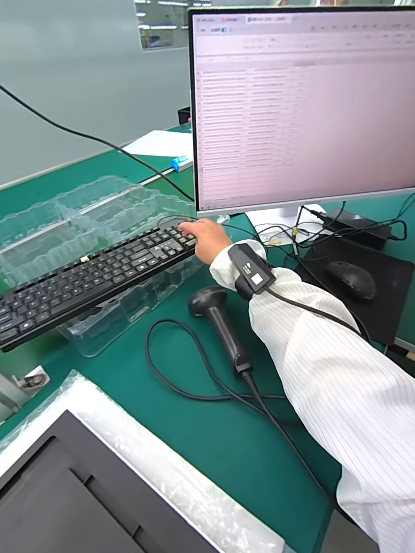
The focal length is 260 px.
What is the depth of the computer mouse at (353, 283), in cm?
52.7
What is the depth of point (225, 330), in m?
0.391
